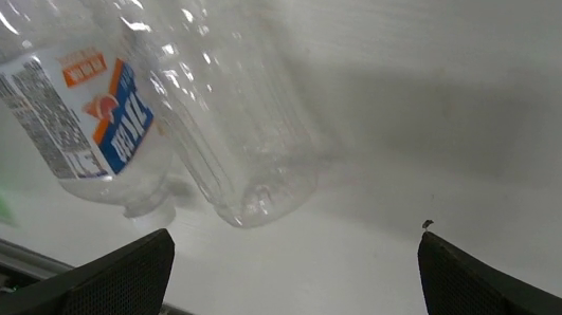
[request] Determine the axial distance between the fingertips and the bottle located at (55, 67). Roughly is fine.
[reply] Approx. 91 millimetres.
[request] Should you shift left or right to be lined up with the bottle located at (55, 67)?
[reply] From what I can see, left.
